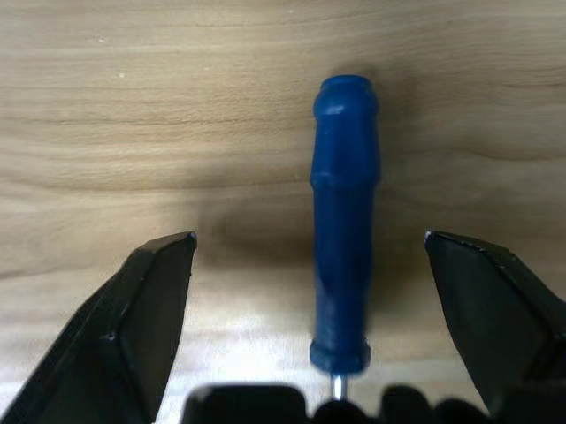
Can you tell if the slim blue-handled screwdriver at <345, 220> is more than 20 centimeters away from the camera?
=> Nope
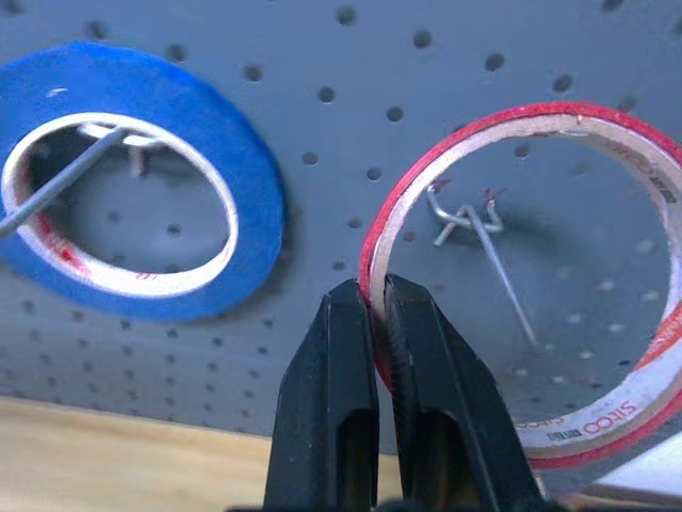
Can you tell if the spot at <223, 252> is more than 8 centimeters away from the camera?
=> Yep
